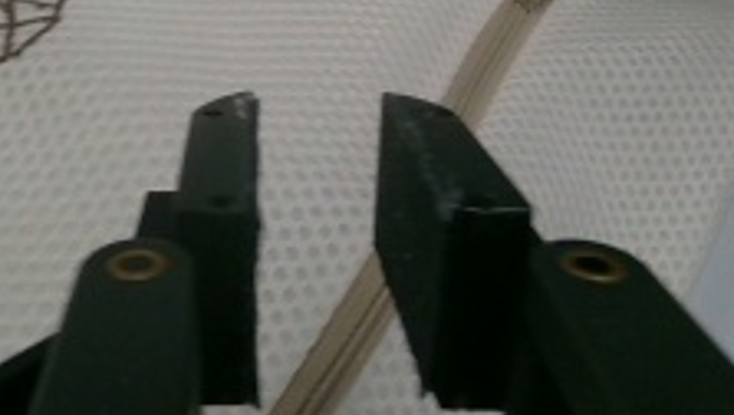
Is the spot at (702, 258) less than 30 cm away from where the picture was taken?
Yes.
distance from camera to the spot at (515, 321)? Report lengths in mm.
83 mm.
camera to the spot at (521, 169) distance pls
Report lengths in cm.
20.1 cm.
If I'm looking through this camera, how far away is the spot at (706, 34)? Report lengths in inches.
8.8 in.
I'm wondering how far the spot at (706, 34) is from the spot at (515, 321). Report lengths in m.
0.174 m.
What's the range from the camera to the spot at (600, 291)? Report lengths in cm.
7.3 cm.
